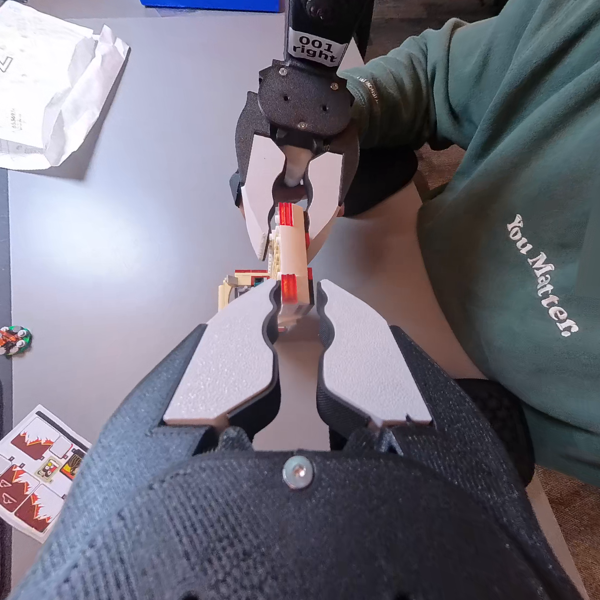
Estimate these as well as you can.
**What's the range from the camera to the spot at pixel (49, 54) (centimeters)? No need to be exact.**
35

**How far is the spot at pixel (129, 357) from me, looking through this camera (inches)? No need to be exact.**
11

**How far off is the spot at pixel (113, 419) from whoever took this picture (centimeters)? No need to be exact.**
6

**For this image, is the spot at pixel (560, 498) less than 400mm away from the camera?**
no

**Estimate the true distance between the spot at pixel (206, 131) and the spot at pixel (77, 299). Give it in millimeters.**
300

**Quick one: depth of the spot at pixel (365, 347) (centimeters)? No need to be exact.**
8

